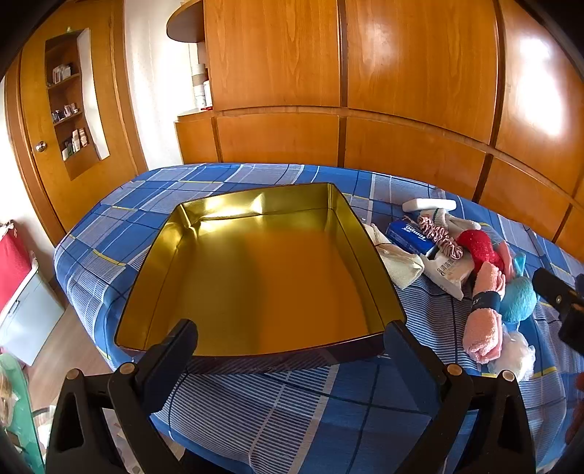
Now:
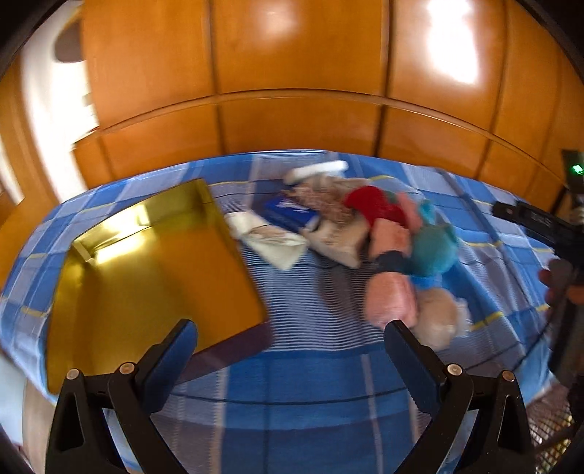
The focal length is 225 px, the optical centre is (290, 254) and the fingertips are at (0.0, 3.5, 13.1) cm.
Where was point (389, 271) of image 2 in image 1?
[489, 308]
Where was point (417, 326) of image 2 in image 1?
[499, 360]
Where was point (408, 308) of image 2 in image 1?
[499, 342]
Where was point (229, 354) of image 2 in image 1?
[344, 353]
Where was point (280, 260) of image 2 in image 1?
[400, 278]
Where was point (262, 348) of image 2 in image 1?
[378, 353]
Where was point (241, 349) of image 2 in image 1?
[359, 351]
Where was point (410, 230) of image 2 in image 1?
[506, 277]
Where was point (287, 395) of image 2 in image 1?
[390, 400]
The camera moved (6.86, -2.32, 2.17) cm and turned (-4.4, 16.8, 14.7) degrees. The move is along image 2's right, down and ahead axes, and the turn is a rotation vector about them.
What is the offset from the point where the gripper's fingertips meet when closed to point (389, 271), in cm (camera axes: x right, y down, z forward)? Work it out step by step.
Same point in image 1: (489, 308)
Lens distortion: noticeable, but triangulation still works here
With the camera's turn undone = (489, 308) rotated by (4.4, -16.8, -14.7) degrees = (397, 247)
Disparity in y = 247 − 271 = -24 px
Pixels from centre = 247 − 254 = -7 px
Depth = (focal length × move down − pixels from centre × move ahead) ÷ disparity = (225 × (-2.32) − (-7) × 2.17) ÷ (-24) = (-522 − (-15.19)) ÷ (-24) = -506.81 ÷ (-24) = 21.1 cm
Right of the camera ≈ 10.0 cm
Down from the camera ≈ 1.7 cm
From the fingertips = (right, down, depth) − fingertips = (10.0, 1.7, 21.1) − (0.0, 3.5, 13.1) = (10.0, -1.8, 8.0) cm
Is that point where the fingertips would close? no
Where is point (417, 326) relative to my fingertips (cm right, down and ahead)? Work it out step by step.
Same point in image 1: (499, 360)
Lens distortion: too large to triangulate
Depth ≈ 17.9 cm
Right of the camera ≈ 11.9 cm
Down from the camera ≈ 6.8 cm
From the fingertips = (right, down, depth) − fingertips = (11.9, 6.8, 17.9) − (0.0, 3.5, 13.1) = (11.9, 3.3, 4.8) cm
Is that point where the fingertips would close? no
